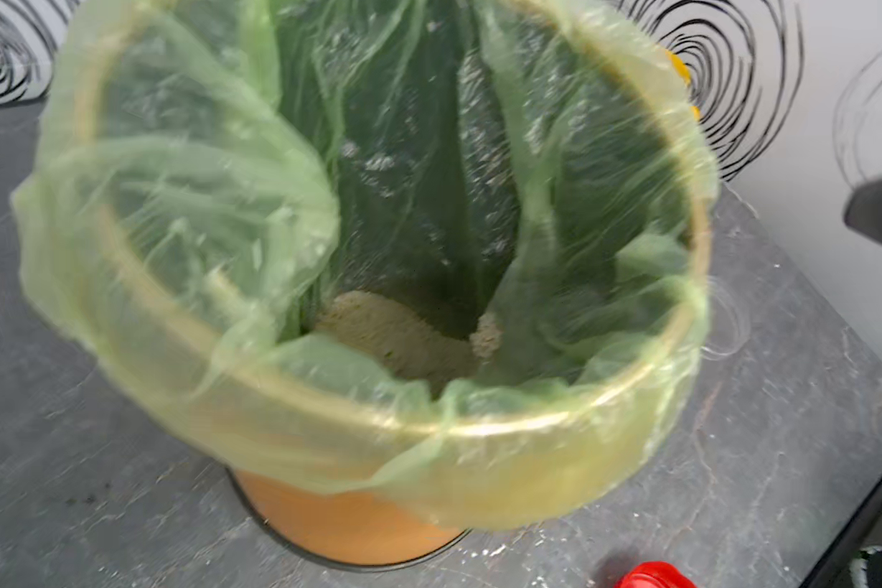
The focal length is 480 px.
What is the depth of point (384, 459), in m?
0.12
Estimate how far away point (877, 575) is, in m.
0.42
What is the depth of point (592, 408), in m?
0.13
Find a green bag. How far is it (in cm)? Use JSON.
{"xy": [360, 205], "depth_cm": 32.0}
